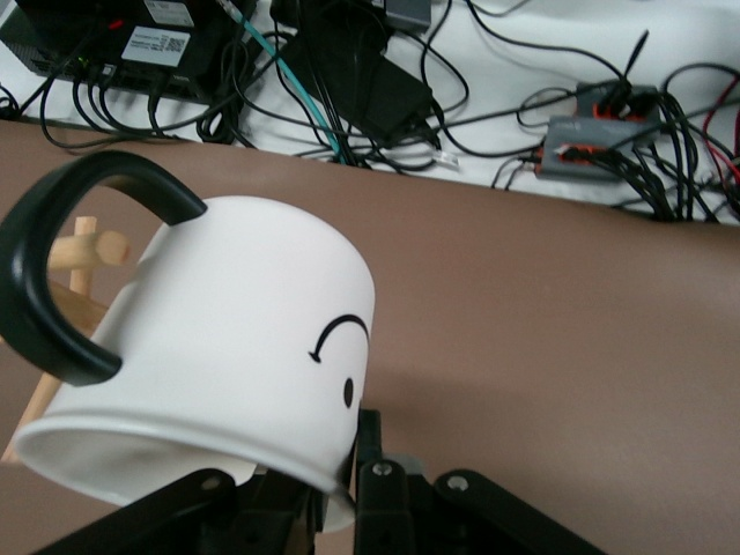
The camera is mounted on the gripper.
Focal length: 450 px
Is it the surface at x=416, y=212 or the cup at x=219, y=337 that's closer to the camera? The cup at x=219, y=337
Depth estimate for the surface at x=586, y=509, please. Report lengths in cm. 39.7 centimetres
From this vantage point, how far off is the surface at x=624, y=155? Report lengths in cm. 47.9 centimetres
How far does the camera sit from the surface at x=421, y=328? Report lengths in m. 0.455 metres
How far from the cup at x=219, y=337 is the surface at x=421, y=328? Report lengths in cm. 35.6 centimetres
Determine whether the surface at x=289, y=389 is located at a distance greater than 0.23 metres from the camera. No
